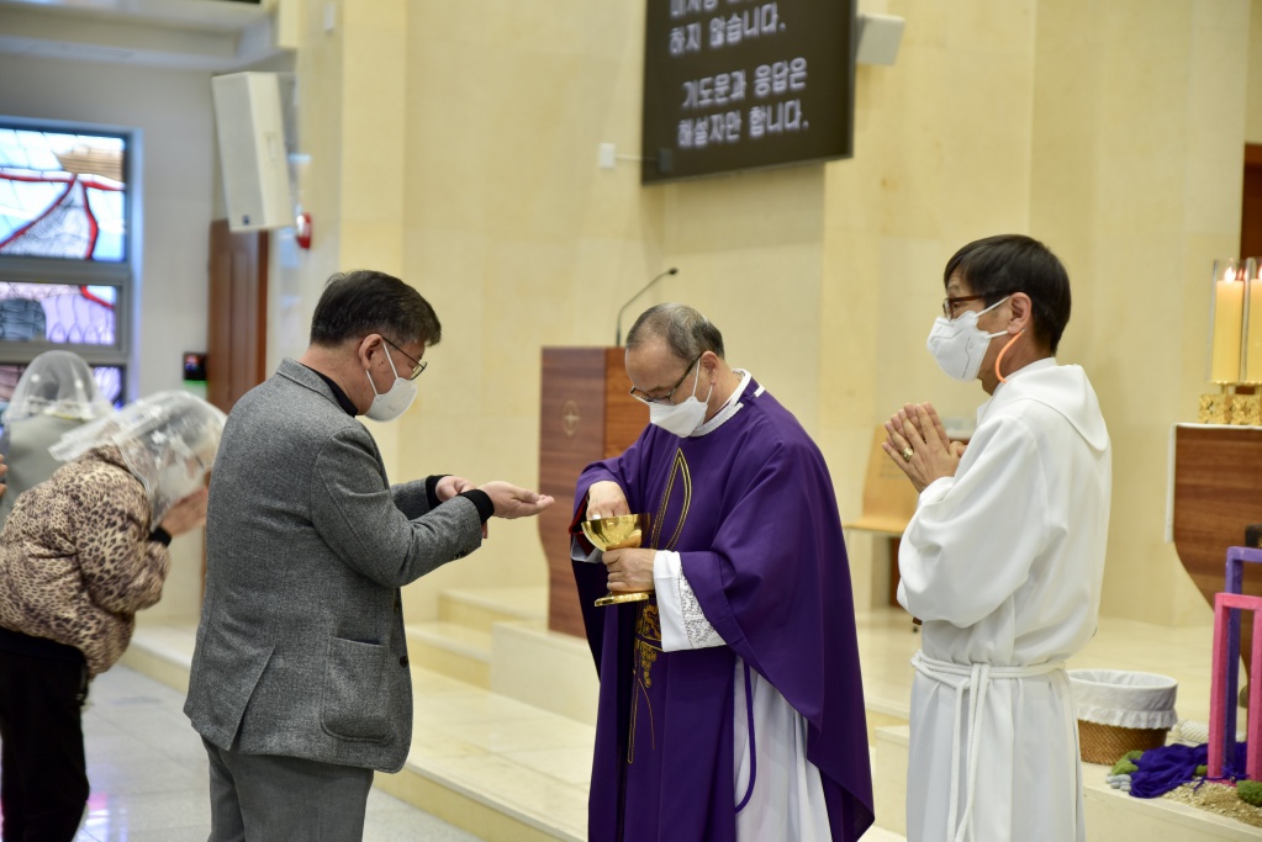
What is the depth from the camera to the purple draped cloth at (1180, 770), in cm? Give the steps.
Opposite edges: (1131, 778), (1246, 752)
Actual span parallel to the image plane ~ 32.3 cm
Span in pixels = sqrt((1246 - 1131)**2 + (778 - 752)**2) = 118 px
Focal length ~ 1480 px
Depth = focal length * actual span / span in pixels = 1480 * 32.3 / 118 = 405.1 cm
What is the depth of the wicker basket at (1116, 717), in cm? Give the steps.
Opposite edges: (1076, 717), (1177, 717)
Actual span parallel to the image plane ~ 29.2 cm
Span in pixels = 1177 - 1076 = 101 px
Depth = focal length * actual span / span in pixels = 1480 * 29.2 / 101 = 427.9 cm
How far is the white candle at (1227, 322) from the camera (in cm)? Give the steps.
Opposite edges: (1230, 260), (1224, 385)
Actual span parallel to the image plane ~ 38.9 cm
Span in pixels = sqrt((1230 - 1224)**2 + (385 - 260)**2) = 125 px
Depth = focal length * actual span / span in pixels = 1480 * 38.9 / 125 = 460.6 cm
